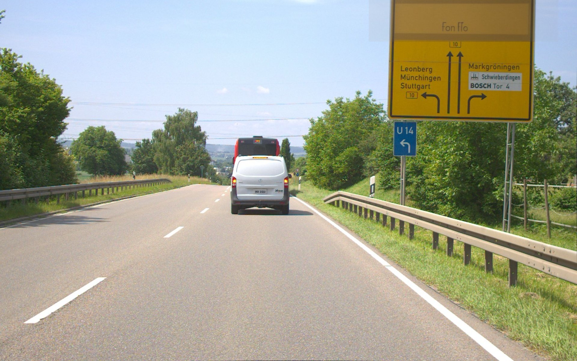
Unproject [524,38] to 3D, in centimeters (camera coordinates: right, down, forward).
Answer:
(615, -355, 2660)

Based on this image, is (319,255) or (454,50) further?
(454,50)

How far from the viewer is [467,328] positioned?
9.77m

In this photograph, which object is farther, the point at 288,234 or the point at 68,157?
the point at 68,157

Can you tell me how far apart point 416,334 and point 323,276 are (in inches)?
191

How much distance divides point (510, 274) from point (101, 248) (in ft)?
26.4

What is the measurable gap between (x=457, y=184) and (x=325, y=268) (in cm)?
2079

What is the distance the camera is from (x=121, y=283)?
522 inches

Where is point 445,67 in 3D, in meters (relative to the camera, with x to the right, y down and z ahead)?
(4.13, -2.82, 26.77)

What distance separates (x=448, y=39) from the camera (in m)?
26.7

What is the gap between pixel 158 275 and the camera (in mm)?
14234

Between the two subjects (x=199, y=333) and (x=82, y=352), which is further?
(x=199, y=333)

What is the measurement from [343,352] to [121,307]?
335cm

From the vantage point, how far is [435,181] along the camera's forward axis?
1532 inches

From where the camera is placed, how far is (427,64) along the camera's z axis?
26.7 meters

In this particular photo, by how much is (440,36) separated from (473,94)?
171cm

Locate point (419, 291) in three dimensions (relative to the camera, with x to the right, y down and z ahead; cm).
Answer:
(163, 139, 1256)

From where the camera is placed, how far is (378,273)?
14.7m

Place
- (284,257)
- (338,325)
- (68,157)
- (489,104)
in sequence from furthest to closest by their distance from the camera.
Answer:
(68,157) > (489,104) > (284,257) > (338,325)

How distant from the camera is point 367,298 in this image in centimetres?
1169

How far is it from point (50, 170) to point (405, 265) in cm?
3110

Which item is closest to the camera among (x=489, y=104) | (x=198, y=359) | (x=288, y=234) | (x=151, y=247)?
(x=198, y=359)

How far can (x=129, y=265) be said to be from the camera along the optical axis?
15.6 m
